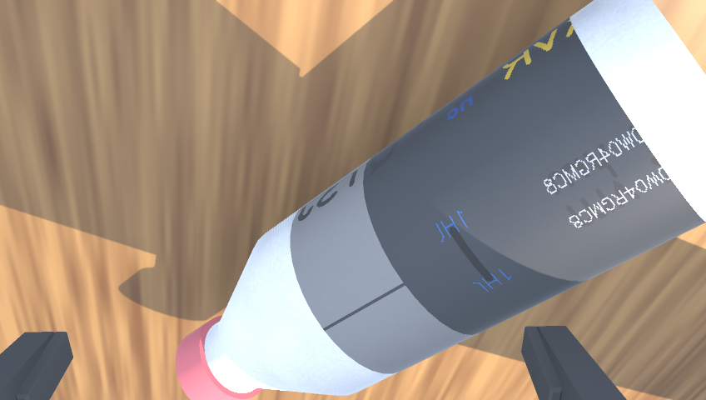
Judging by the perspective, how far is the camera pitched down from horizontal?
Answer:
~48 degrees.
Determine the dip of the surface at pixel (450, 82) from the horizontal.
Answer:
~0 degrees.
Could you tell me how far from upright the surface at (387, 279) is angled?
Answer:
~55 degrees.
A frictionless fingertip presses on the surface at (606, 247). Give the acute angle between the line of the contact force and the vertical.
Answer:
~6 degrees.
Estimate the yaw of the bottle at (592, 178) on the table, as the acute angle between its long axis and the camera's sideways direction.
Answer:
~43 degrees.
